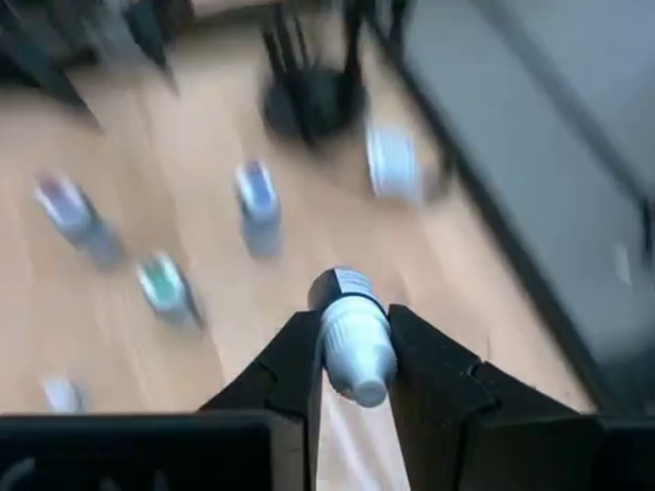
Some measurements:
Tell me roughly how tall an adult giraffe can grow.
An adult giraffe can grow to about 5.5 metres tall.
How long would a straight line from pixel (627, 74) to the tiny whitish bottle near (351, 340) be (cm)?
184
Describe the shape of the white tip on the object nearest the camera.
It is rounded and tapers to a narrower, blunt end.
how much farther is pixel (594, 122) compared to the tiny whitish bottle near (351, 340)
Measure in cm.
130
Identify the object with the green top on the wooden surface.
It looks like a small bottle or container, though it is blurry.
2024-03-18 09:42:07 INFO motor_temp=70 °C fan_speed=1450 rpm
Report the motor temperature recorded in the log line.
70 °C
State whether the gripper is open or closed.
Closed around an object
